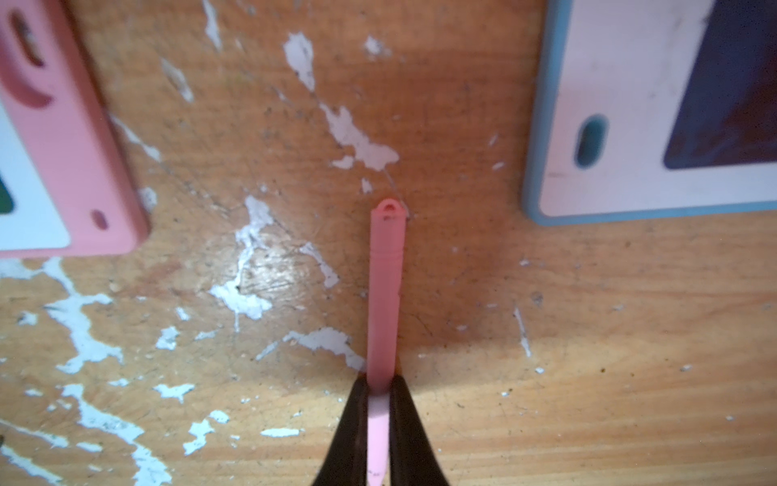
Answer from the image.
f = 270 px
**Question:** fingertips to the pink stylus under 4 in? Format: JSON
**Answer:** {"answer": true}

